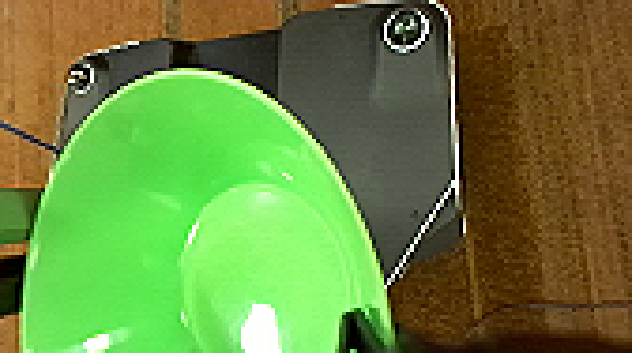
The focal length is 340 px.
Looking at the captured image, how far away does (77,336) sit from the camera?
0.17 metres

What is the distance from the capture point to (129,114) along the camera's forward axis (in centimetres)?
15.9

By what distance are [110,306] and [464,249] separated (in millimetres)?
622

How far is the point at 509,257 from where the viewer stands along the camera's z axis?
0.63 m

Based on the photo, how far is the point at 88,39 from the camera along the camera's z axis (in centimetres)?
95.4

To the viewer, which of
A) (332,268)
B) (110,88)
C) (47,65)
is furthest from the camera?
(47,65)

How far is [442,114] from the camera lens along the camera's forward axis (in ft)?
1.32

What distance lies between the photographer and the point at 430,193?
0.39 meters

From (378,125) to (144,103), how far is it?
0.31 metres

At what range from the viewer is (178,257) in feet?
0.62

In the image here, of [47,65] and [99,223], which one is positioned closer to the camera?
[99,223]

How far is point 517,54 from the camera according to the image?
65.1 centimetres

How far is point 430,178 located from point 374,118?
0.10 meters

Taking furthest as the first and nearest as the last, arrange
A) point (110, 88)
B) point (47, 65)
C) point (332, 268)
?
point (47, 65) > point (110, 88) > point (332, 268)

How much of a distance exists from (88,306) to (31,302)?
0.03 m

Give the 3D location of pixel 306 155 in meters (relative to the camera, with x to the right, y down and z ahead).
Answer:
(-0.003, -0.008, 0.137)

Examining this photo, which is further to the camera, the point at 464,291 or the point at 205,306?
the point at 464,291

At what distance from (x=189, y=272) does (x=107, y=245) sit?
0.04 meters

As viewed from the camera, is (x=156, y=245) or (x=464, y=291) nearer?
(x=156, y=245)

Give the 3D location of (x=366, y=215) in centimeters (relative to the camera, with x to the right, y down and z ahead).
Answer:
(6.1, 4.7, 40.2)

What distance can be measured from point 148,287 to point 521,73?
0.72m

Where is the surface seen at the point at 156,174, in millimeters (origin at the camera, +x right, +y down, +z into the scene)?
(-83, -1, 178)

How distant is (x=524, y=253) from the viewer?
2.056 feet
